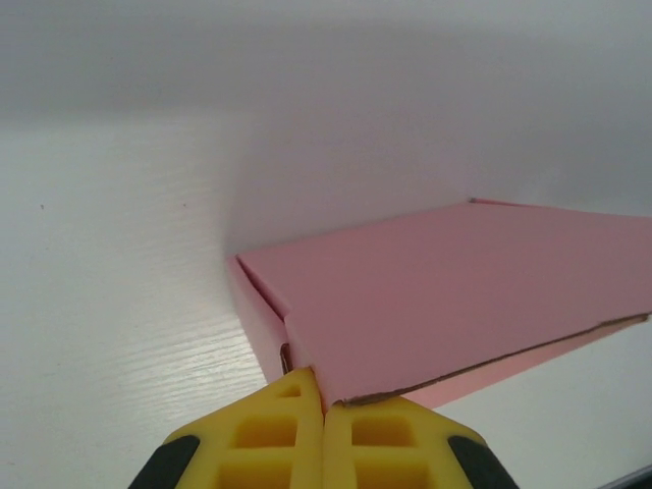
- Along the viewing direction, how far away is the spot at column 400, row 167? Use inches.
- 9.0 in
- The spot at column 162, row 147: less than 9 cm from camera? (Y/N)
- N
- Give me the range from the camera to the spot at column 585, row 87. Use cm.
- 26.6 cm
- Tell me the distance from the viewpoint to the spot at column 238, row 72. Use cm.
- 18.8 cm
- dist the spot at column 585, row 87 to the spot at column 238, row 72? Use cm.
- 23.2 cm
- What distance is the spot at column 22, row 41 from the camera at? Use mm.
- 157 mm
